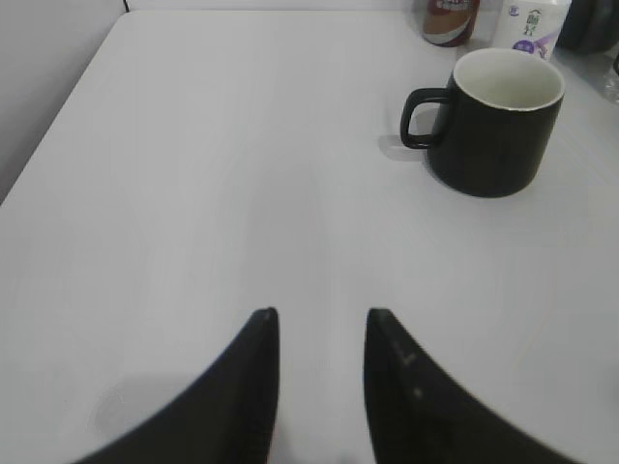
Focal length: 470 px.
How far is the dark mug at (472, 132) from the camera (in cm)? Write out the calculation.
True size ≈ 11.4 cm
Edges: (452, 186), (504, 49)
Size in the image = √((504 − 452)² + (186 − 49)²) = 147 px
Depth = focal length × true size ÷ size in the image = 470 × 11.4 ÷ 147 = 36.4 cm
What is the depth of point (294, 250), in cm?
35.5
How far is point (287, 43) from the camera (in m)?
0.560
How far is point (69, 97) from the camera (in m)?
0.491
